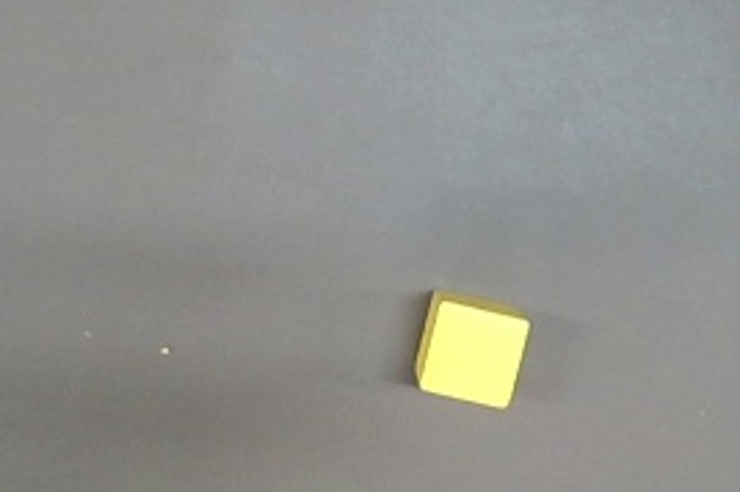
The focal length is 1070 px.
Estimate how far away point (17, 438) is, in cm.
61.4
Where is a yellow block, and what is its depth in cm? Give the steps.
Position in the image: (476, 341)
Endpoints: (459, 399), (484, 300)
Span in the image = √((484 − 459)² + (399 − 300)²) = 102 px
Actual span ≈ 5.5 cm
Depth = focal length × actual span / span in the image = 1070 × 5.5 / 102 = 57.7 cm
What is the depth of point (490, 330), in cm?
57.0
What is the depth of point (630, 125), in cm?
60.4
